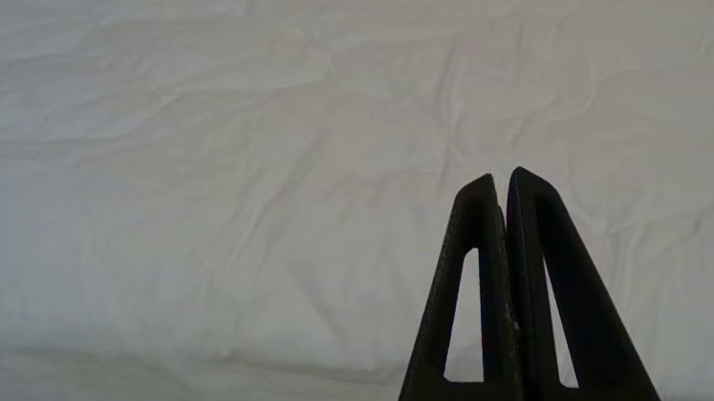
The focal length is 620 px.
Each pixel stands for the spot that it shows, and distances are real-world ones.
Say how far point (29, 313) is from point (400, 334).
10.6 in.
Which one is deeper in the image, point (243, 48) or point (400, 334)?
Point (243, 48).
is point (659, 222) closer than 10 in to the camera
True or false?
False.
From the camera, how far is point (29, 313)?
19.0 in.
